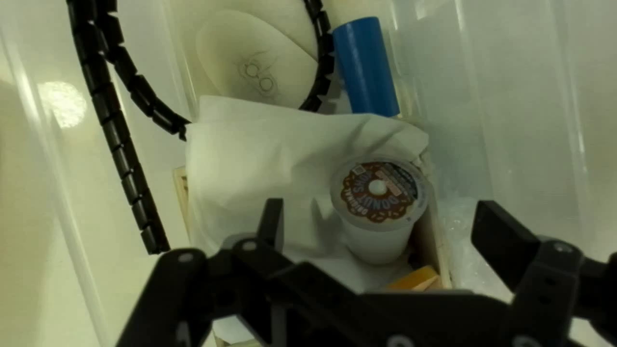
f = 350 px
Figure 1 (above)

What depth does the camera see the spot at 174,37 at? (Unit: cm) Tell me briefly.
The camera is 23.2 cm from the spot at 174,37.
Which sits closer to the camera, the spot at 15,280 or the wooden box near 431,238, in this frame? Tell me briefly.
The wooden box near 431,238.
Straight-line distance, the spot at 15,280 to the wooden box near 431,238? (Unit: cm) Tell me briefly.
It's about 29.0 cm.
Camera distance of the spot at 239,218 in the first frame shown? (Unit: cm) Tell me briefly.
The depth is 17.6 cm.
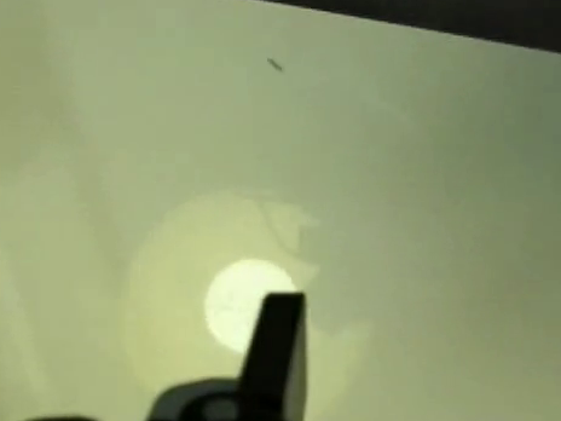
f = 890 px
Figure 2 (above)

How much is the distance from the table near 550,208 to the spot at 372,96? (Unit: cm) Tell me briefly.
approx 12.2 cm
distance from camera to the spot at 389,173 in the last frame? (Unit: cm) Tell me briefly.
The depth is 50.9 cm.
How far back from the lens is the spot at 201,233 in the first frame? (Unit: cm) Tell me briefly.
Roughly 17.3 cm.
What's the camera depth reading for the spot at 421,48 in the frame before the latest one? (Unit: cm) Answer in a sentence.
The camera is 23.8 cm from the spot at 421,48 in the frame before the latest one.
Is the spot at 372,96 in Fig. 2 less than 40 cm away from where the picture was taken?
no
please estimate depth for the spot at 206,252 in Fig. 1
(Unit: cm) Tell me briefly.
Looks like 17.0 cm.
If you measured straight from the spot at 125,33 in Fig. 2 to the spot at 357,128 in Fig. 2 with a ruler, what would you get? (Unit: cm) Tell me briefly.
Straight line: 14.1 cm.
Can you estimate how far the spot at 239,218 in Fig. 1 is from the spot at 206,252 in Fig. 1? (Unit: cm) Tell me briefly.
I'd say 2.2 cm.
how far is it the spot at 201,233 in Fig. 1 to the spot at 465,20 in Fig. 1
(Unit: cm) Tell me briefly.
It comes to 21.5 cm.
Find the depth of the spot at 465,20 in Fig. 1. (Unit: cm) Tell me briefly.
23.6 cm, roughly.
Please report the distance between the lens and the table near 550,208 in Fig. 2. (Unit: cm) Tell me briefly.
About 50.3 cm from the camera.
